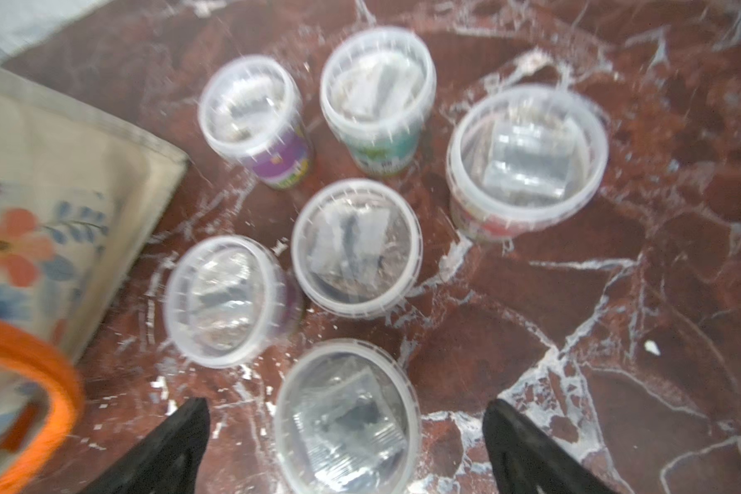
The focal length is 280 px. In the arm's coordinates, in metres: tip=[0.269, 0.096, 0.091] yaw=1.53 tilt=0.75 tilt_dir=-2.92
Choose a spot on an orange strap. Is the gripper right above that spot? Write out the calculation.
Orange strap: at (51, 369)
Spot straight below the gripper: (365, 387)
Error right in the picture: about -0.156 m
Error up in the picture: about 0.006 m
Picture right, in the arm's axes = (cos(yaw), sin(yaw)) = (cos(1.53), sin(1.53)) = (0.041, 0.999)
Picture up, in the arm's axes = (-sin(yaw), cos(yaw)) = (-0.999, 0.041)
Move = error right * picture right + error up * picture up = -0.156 * (0.041, 0.999) + 0.006 * (-0.999, 0.041) = (-0.012, -0.156) m
Goal = tip + move = (0.269, 0.096) + (-0.012, -0.156) = (0.257, -0.060) m
Distance to move = sqrt((-0.012)^2 + (-0.156)^2) = 0.156 m
Lined up (within 0.02 m)? 0.156 >= 0.02, so no
